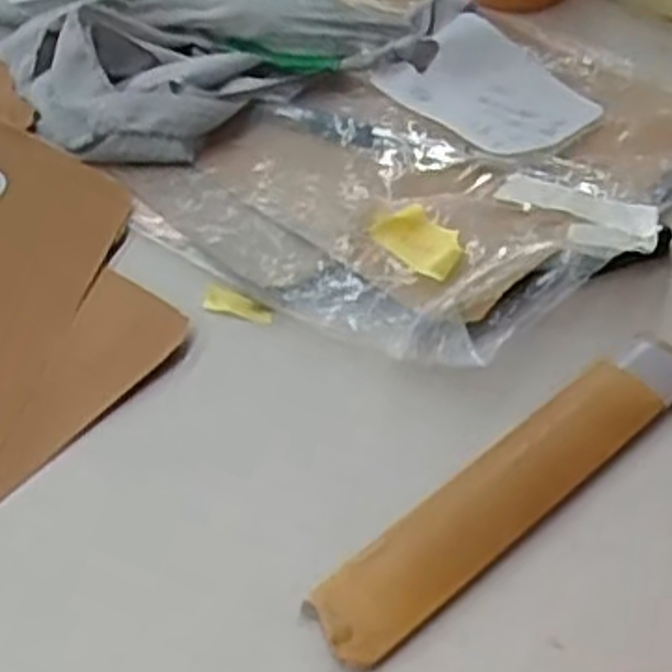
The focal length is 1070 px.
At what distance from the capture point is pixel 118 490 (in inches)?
14.36

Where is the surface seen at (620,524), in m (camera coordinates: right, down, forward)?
(0.094, 0.062, 0.356)

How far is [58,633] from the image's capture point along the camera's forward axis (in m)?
0.328

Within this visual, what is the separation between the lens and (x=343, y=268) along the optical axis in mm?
424

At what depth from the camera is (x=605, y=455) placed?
375mm

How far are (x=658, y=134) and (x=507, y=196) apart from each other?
82 mm

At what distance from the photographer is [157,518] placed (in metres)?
0.358

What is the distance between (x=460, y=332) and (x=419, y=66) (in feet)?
0.639

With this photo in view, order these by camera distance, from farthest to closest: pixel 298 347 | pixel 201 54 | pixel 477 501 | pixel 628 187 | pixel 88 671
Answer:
pixel 201 54
pixel 628 187
pixel 298 347
pixel 477 501
pixel 88 671

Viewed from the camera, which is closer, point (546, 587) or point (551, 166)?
point (546, 587)

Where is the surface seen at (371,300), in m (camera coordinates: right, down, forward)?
(0.014, -0.014, 0.412)

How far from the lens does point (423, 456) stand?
37.3 cm

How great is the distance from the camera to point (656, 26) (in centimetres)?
57.0

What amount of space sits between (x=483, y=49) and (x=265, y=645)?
12.33 inches

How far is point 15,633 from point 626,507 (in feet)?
0.645

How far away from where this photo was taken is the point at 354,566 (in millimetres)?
344

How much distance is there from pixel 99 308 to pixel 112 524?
107 millimetres

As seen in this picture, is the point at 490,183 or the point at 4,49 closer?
the point at 490,183

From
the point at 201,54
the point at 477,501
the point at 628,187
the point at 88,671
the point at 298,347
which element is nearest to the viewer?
the point at 88,671

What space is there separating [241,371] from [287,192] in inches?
3.80

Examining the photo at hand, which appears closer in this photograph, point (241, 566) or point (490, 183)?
point (241, 566)

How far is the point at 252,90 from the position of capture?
50.4 cm

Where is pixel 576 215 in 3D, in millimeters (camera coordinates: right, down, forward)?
(99, -50, 436)
